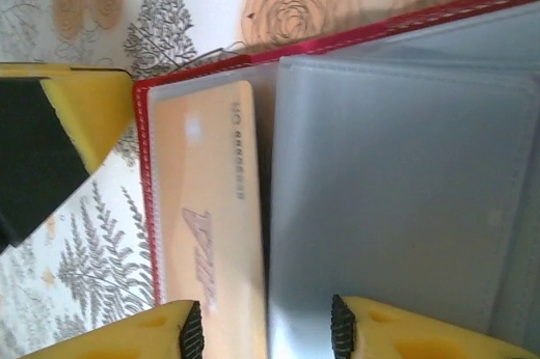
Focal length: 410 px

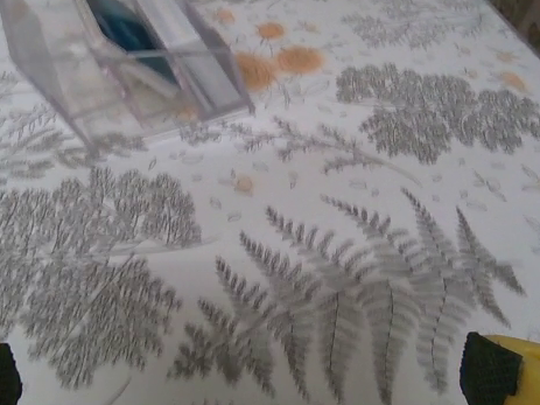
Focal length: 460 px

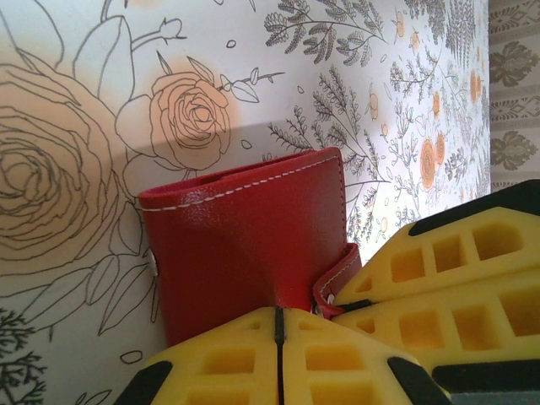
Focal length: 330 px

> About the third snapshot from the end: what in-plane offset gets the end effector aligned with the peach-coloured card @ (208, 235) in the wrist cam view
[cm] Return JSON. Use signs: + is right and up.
{"right_cm": -1.7, "up_cm": 0.1}
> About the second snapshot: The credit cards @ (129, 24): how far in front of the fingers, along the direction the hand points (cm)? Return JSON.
{"estimate_cm": 21.0}
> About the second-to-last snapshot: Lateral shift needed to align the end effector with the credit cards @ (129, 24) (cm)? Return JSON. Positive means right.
{"right_cm": -6.1}
